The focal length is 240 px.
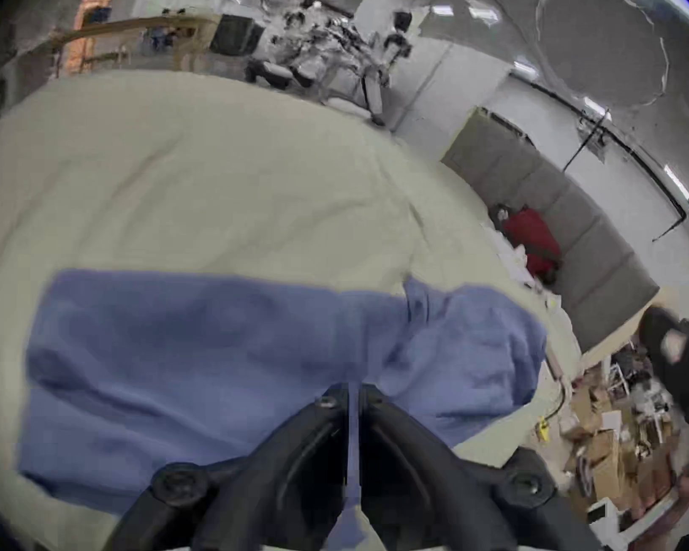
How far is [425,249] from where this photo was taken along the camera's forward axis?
1.148ft

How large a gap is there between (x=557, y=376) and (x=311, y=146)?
0.67 m

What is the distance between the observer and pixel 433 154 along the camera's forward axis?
2538 millimetres

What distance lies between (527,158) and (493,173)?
174mm

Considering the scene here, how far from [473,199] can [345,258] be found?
2.636ft

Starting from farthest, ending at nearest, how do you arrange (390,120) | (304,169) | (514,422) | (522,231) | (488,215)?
(390,120) → (488,215) → (522,231) → (304,169) → (514,422)

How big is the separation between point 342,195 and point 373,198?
0.07 meters

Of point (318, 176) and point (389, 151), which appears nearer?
point (318, 176)

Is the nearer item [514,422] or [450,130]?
[514,422]

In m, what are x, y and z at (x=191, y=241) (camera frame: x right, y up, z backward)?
(-0.127, 0.029, -0.172)

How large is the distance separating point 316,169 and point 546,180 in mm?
872

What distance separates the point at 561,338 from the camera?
1.519 ft

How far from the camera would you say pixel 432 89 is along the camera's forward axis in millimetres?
2376

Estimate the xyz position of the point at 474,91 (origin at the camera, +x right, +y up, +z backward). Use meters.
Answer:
(1.441, 2.106, -1.927)

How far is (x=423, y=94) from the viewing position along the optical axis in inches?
98.12

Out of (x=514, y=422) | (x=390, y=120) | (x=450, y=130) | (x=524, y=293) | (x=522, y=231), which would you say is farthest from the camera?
(x=390, y=120)

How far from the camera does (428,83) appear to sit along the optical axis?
2395 mm

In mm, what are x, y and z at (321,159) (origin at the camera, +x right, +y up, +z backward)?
(-42, 205, -393)

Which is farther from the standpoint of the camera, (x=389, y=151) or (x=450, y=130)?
(x=450, y=130)

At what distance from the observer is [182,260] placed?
157mm

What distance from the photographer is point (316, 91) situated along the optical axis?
11.770 ft

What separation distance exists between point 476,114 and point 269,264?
4.322 feet

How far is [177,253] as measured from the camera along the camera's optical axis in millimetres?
159
